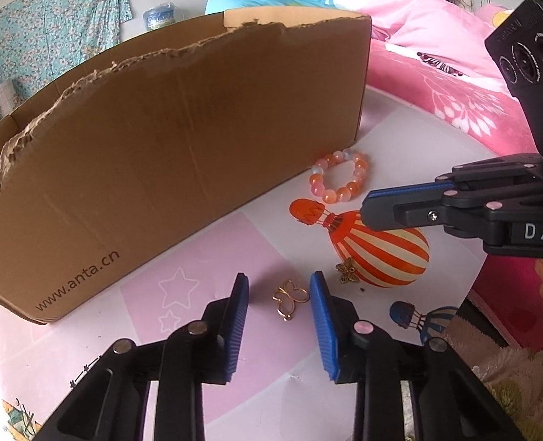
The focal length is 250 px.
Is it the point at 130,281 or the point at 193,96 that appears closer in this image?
the point at 193,96

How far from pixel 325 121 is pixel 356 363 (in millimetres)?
140

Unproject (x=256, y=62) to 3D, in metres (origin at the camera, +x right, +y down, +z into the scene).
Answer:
(-0.007, -0.072, 0.098)

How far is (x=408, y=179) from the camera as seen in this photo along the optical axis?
16.2 centimetres

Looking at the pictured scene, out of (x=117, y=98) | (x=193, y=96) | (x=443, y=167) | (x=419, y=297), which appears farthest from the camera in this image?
(x=443, y=167)

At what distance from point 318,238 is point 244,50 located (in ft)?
0.351

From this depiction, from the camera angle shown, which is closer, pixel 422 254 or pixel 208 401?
pixel 208 401

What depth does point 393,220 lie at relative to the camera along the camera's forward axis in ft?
0.346

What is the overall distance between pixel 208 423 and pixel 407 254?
5.47 inches

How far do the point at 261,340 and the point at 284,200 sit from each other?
89 mm

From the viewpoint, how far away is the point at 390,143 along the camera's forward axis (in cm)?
18.6

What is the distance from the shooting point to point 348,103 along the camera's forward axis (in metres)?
0.155

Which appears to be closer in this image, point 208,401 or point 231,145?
point 208,401

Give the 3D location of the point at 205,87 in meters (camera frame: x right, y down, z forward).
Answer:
(-0.028, -0.056, 0.093)

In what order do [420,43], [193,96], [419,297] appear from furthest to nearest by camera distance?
1. [420,43]
2. [419,297]
3. [193,96]

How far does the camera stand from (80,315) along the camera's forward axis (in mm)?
116

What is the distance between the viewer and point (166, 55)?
2.87 inches

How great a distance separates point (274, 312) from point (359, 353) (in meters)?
0.057

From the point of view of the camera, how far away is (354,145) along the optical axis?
0.188 m

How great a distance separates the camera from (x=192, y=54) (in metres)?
0.079

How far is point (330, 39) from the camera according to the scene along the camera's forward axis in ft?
0.360

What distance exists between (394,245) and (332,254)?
0.039m

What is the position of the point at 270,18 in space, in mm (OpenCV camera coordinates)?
(-2, -184, 174)
